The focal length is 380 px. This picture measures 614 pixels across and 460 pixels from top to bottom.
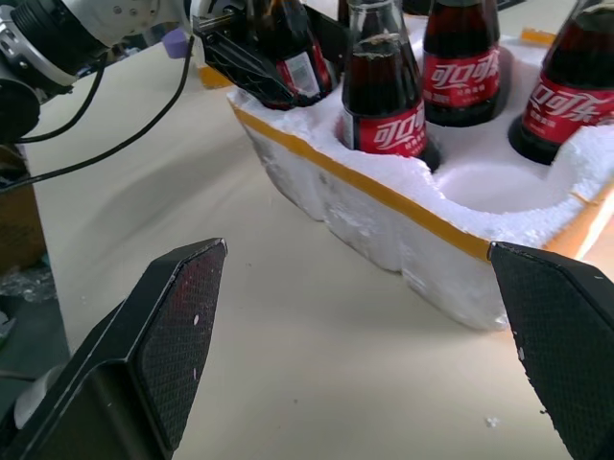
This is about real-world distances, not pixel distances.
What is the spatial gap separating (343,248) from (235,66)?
15.5 cm

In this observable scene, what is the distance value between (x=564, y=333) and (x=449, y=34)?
0.668 ft

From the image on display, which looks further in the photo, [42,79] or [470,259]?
[42,79]

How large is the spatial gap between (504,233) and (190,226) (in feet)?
0.937

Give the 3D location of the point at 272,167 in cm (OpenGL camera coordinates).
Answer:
(-2.4, 5.1, -30.6)

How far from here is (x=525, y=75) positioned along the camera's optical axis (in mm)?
231

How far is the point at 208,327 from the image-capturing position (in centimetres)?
8.7

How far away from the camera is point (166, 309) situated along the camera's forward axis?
0.066 meters

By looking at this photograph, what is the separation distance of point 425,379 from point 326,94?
0.666ft

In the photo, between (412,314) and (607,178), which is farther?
(412,314)

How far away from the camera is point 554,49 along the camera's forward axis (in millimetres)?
196

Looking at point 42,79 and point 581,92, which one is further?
point 42,79

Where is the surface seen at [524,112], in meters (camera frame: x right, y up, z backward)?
(0.134, 0.071, -0.226)

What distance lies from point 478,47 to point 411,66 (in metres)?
0.048

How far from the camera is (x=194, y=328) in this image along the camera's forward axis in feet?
0.255

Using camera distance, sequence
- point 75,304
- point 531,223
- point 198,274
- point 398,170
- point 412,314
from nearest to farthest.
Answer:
point 198,274
point 531,223
point 398,170
point 412,314
point 75,304

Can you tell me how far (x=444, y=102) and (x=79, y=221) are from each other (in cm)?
39.6

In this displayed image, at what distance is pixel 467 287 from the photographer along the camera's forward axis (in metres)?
0.198

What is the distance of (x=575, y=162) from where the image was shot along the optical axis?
18.4 cm

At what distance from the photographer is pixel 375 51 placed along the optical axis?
0.197 metres

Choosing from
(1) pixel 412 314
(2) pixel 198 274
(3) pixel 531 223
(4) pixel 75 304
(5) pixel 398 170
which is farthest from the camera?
(4) pixel 75 304

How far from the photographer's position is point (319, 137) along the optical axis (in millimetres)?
234

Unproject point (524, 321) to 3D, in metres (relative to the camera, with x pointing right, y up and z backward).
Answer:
(0.050, -0.021, -0.085)
